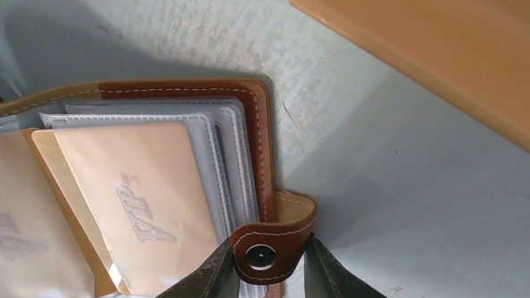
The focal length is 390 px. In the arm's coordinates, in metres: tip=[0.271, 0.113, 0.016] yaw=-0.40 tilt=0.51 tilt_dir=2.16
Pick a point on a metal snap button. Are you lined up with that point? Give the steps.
Metal snap button: at (259, 254)
Going straight down, the gripper lands at: (270, 244)
Gap right in the image ≈ 0.002 m
Gap up in the image ≈ 0.005 m, ignoring height (the point only appears below the landing spot because of the viewpoint)
Image right, in the arm's axes = (cos(yaw), sin(yaw)) = (cos(-0.40), sin(-0.40)) = (0.921, -0.389)
Image up, in the arm's axes = (-sin(yaw), cos(yaw)) = (0.389, 0.921)
Move = gap right * image right + gap up * image up = 0.002 * (0.921, -0.389) + 0.005 * (0.389, 0.921) = (0.004, 0.004) m
New position = tip + move = (0.271, 0.113) + (0.004, 0.004) = (0.275, 0.117) m
Length of the move = sqrt(0.004^2 + 0.004^2) = 0.006 m
Lined up (within 0.02 m)? 0.006 < 0.02, so yes
